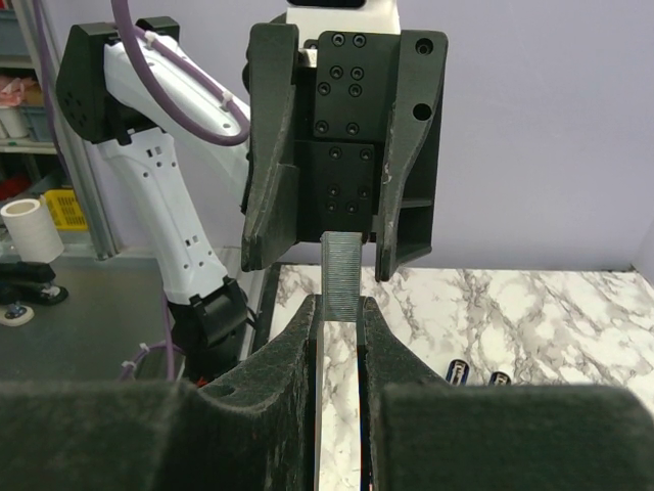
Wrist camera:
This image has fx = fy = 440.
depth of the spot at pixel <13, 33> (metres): 1.945
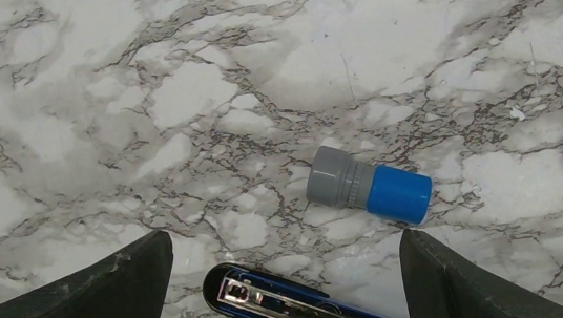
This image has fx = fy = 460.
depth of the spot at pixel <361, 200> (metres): 0.242
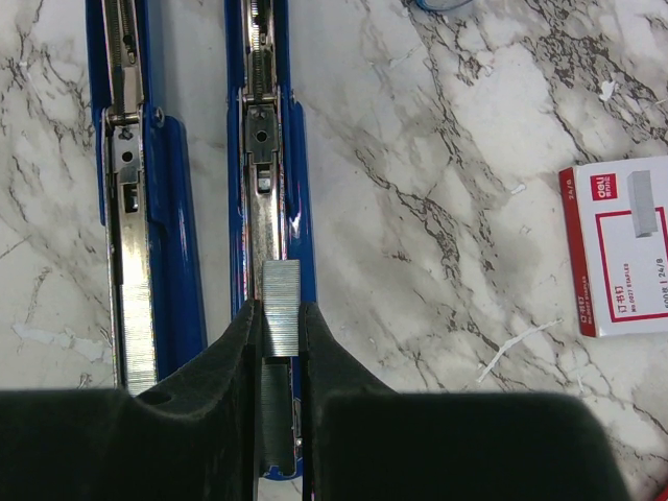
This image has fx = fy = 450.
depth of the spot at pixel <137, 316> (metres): 0.156
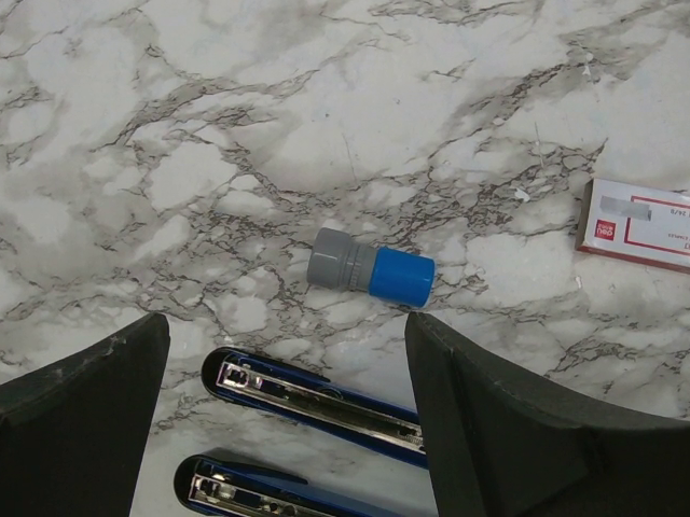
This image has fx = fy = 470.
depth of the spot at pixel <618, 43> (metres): 0.288
